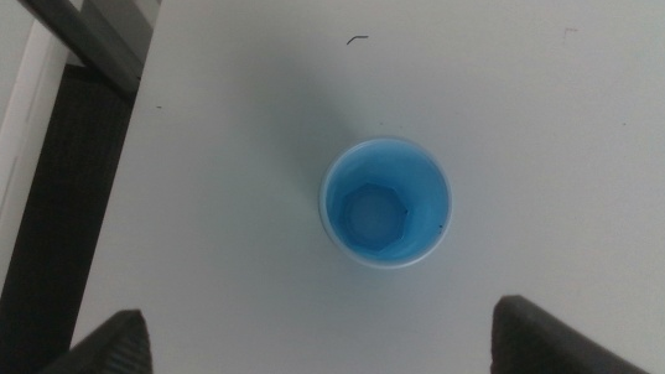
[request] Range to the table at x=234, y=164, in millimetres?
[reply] The camera is 390 mm from the table at x=234, y=164.
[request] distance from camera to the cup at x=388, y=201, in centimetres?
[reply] Roughly 38.4 cm from the viewpoint.
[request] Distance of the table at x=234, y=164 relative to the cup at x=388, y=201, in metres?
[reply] About 0.110 m apart.
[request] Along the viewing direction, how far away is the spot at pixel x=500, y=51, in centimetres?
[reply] Depth: 40.8 cm.
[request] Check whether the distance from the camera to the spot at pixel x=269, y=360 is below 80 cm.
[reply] yes
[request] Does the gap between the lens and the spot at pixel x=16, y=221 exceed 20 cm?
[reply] yes
